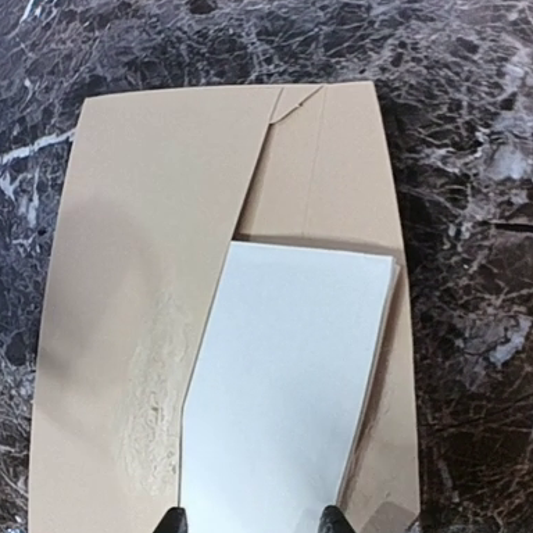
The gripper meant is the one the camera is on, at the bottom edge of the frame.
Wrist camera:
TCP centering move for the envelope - Left: 2 centimetres, up: 5 centimetres.
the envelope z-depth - 16 centimetres.
